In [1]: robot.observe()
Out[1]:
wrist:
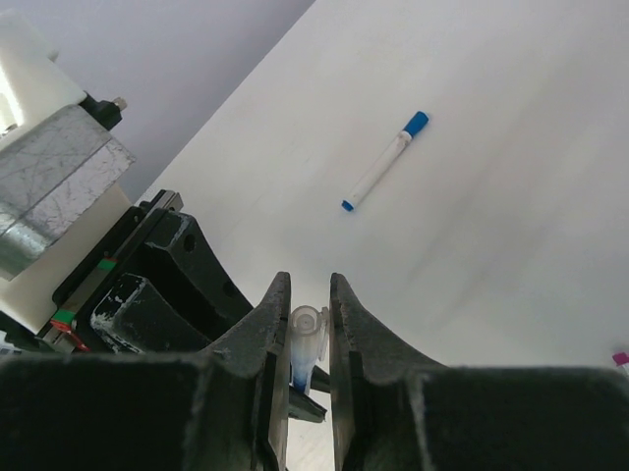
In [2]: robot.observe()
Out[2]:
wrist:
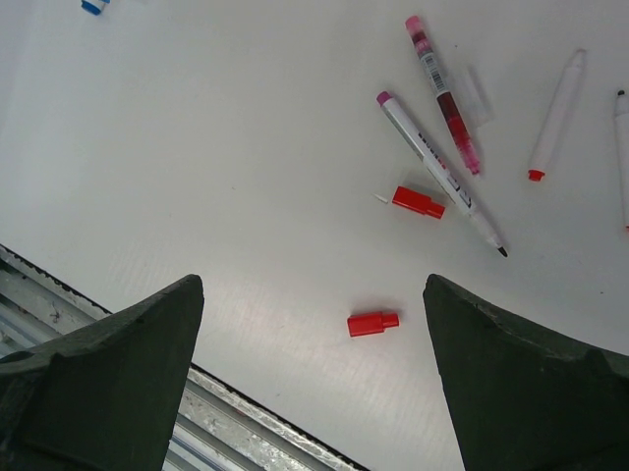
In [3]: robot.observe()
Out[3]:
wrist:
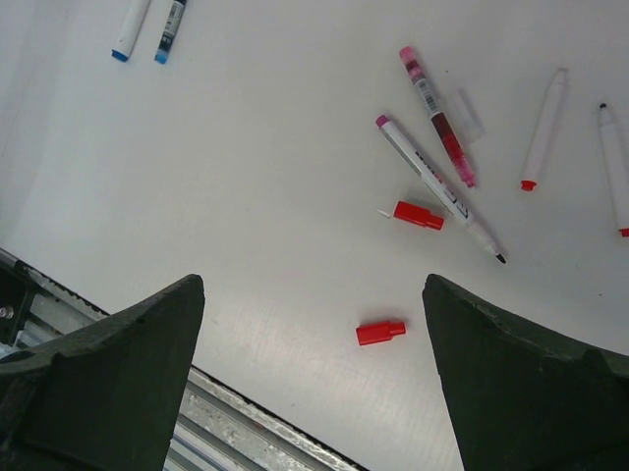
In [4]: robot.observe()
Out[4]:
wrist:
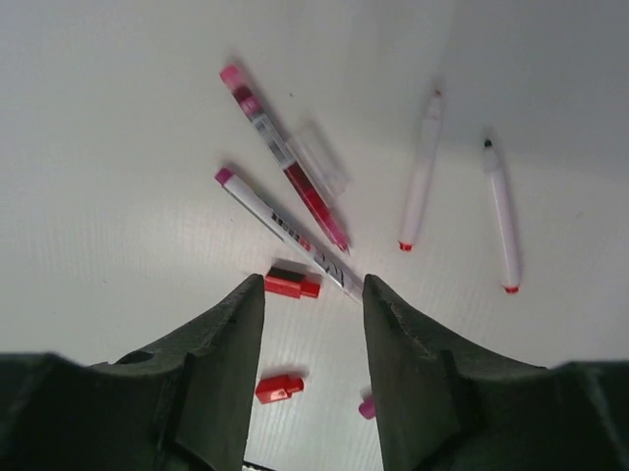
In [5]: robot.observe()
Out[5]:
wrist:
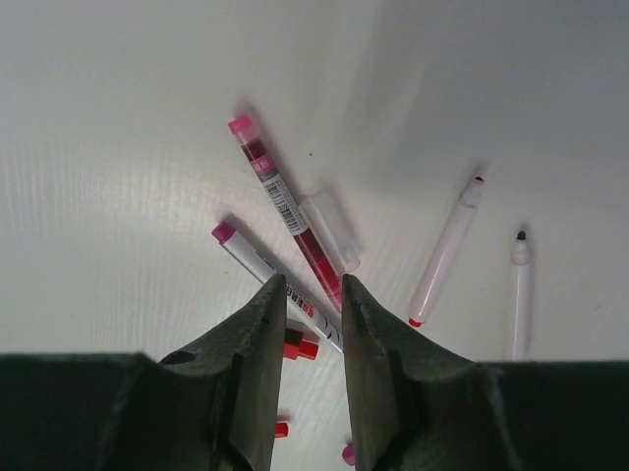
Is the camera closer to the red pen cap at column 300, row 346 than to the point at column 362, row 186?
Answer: no
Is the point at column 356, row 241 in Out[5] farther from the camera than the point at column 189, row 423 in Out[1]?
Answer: yes
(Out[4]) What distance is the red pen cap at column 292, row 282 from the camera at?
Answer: 9.0 inches
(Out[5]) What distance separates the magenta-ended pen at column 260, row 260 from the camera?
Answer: 7.7 inches
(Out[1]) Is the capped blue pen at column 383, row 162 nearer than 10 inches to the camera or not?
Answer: no
